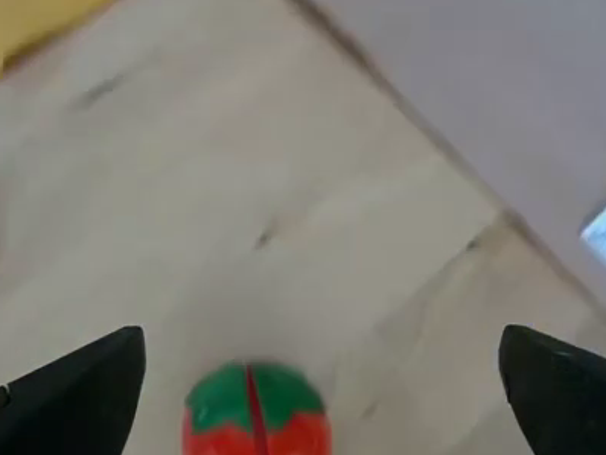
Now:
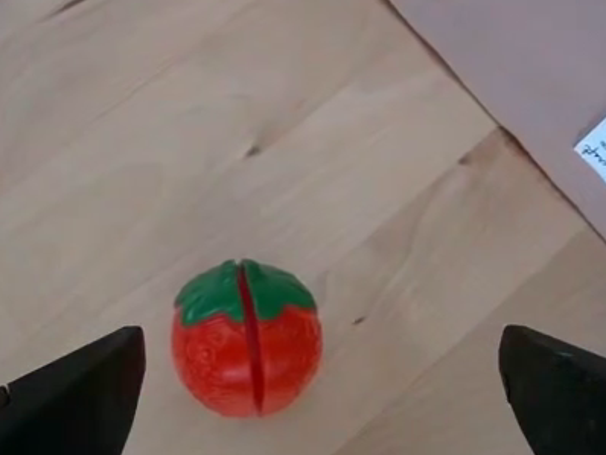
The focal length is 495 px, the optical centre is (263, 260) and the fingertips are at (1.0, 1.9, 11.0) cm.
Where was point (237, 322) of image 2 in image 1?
[246, 431]
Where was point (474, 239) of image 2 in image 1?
[483, 326]
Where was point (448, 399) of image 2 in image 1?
out of view
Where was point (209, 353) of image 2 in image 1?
out of view
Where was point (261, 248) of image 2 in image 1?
[270, 339]
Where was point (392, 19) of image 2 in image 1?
[395, 109]
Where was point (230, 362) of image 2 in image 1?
out of view
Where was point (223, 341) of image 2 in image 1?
[232, 448]
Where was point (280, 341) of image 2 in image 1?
[289, 449]
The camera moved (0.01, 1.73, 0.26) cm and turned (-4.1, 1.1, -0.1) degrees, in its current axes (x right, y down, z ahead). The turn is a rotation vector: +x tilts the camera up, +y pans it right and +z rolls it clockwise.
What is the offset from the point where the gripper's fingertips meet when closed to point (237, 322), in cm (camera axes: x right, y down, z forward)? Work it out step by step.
Match in image 1: (246, 431)
Lens distortion: small
Corrected for the turn = (246, 431) rotated by (4.1, -1.1, 0.1) degrees = (237, 392)
Parallax in y = 392 − 322 = 70 px
Pixels from centre = 392 − 260 = 132 px
Depth = (focal length × move down − pixels from centre × move ahead) / parallax = (495 × 1.73 − 132 × 0.26) / 70 = (856.35 − 34.32) / 70 = 822.03 / 70 = 11.7 cm
Right of the camera = (x − centre x) × depth / focal length = (237 − 263) × 11.7 / 495 = -0.6 cm
Down from the camera = (y − centre y) × depth / focal length = (322 − 260) × 11.7 / 495 = 1.5 cm
Offset = (right, down, depth) − fingertips = (-0.6, 1.5, 11.7) − (1.0, 1.9, 11.0) = (-1.6, -0.4, 0.7) cm
Would the fingertips close on that exact spot? maybe
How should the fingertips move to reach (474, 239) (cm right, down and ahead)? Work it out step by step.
Match in image 1: (483, 326)
Lens distortion: small
Corrected for the turn = (483, 326) rotated by (4.1, -1.1, 0.1) degrees = (470, 290)
Parallax in y = 290 − 239 = 51 px
Pixels from centre = 290 − 260 = 30 px
Depth = (focal length × move down − pixels from centre × move ahead) / parallax = (495 × 1.73 − 30 × 0.26) / 51 = (856.35 − 7.8) / 51 = 848.55 / 51 = 16.6 cm
Right of the camera = (x − centre x) × depth / focal length = (474 − 263) × 16.6 / 495 = 7.1 cm
Down from the camera = (y − centre y) × depth / focal length = (239 − 260) × 16.6 / 495 = -0.7 cm
Offset = (right, down, depth) − fingertips = (7.1, -0.7, 16.6) − (1.0, 1.9, 11.0) = (6.1, -2.6, 5.6) cm
Would the fingertips close on that exact spot? no
